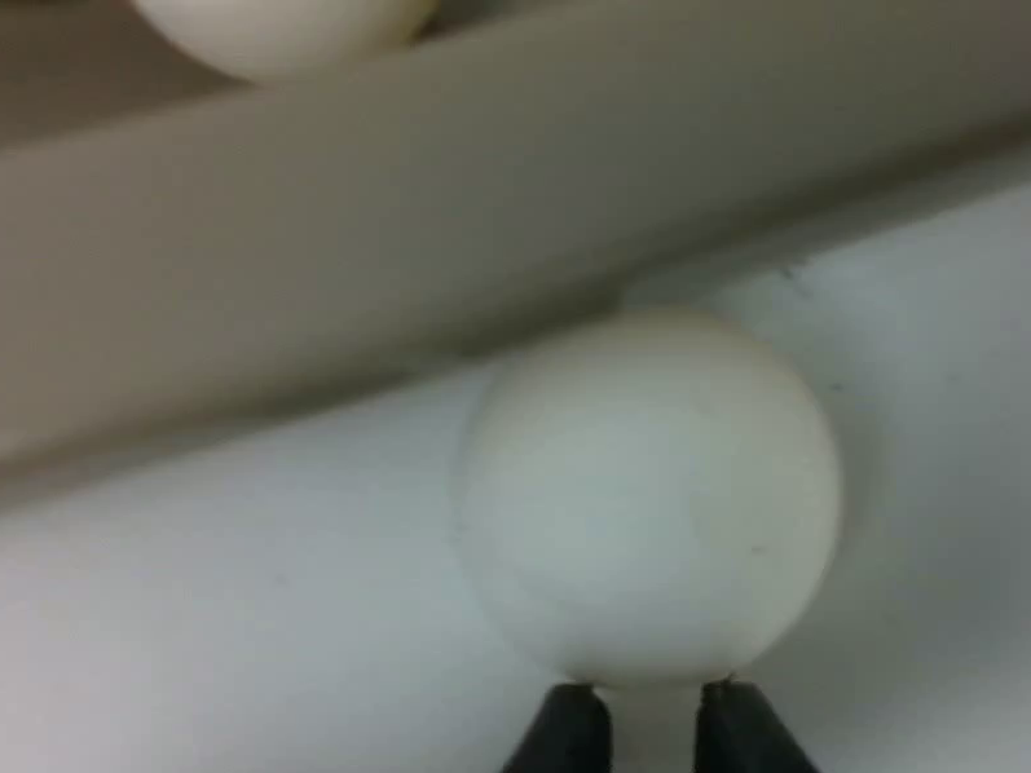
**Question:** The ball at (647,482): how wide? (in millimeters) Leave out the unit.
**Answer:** 46

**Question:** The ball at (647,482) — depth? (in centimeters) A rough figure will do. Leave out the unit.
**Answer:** 14

